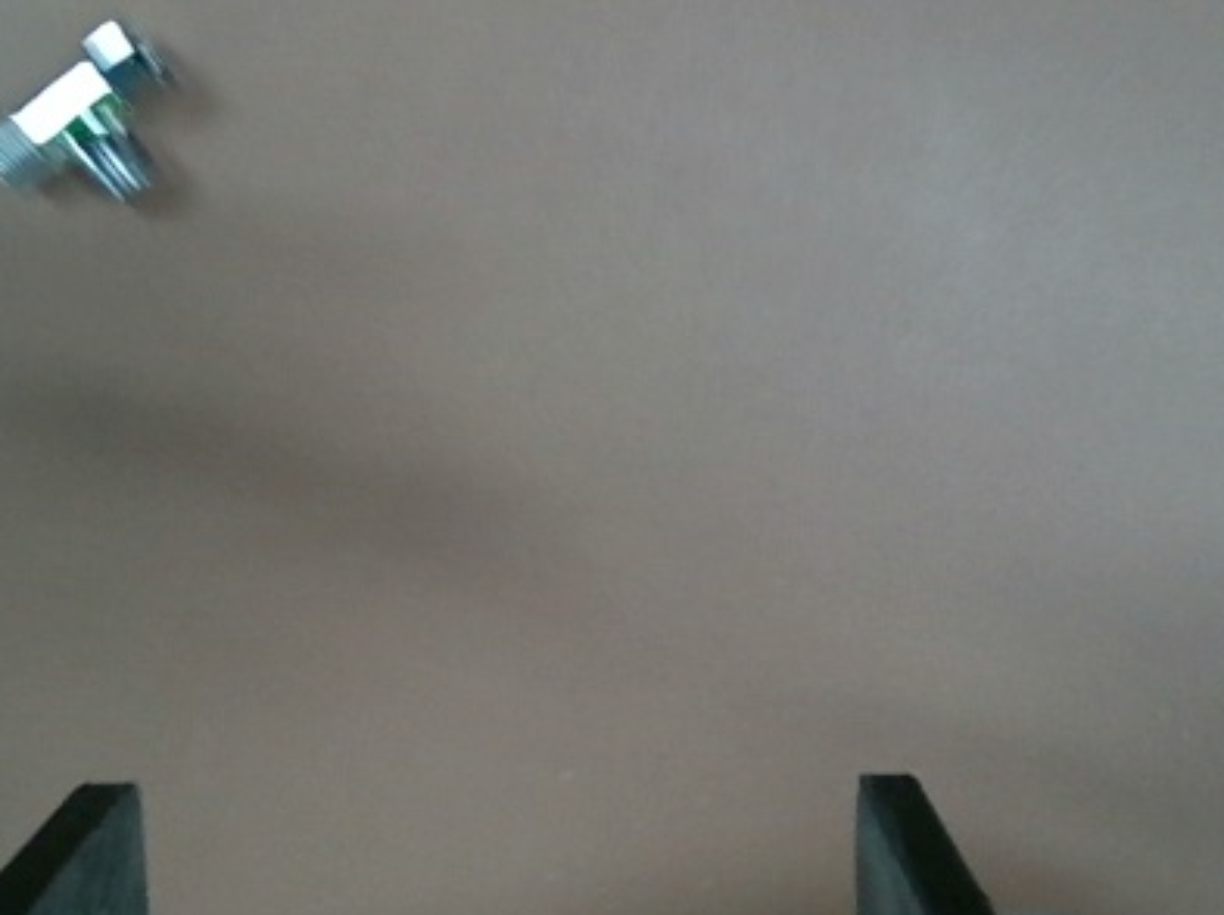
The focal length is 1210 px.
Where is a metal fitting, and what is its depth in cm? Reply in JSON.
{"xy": [70, 119], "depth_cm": 35.4}
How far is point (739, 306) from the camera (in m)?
0.394
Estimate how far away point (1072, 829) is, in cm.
43.1
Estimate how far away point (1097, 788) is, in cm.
43.0
